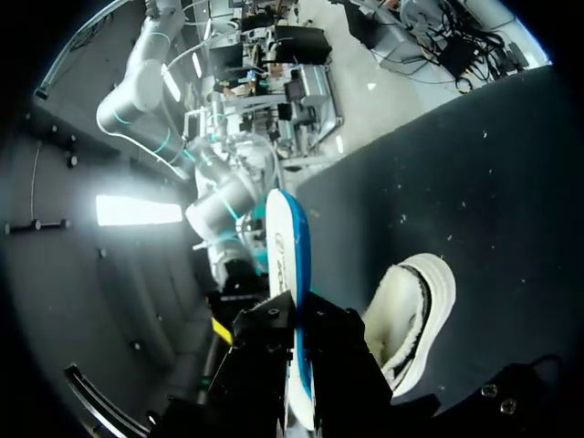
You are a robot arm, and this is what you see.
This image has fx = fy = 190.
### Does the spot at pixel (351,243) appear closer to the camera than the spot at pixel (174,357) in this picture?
yep

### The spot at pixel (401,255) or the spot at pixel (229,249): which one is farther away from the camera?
spot at pixel (229,249)

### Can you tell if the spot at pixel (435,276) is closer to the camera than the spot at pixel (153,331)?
yep

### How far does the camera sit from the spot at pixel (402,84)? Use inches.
30.0

